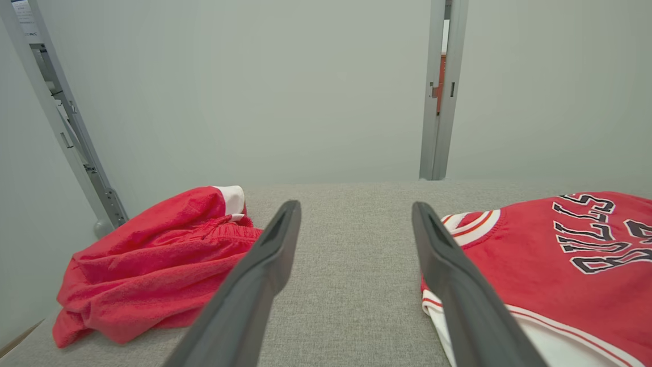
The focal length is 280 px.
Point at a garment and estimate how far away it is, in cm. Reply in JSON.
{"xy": [142, 280], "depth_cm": 22.2}
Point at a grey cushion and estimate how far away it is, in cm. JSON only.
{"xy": [353, 353], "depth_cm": 21.5}
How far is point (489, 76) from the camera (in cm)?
66.3
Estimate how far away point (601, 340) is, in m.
0.19
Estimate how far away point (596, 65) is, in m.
0.63
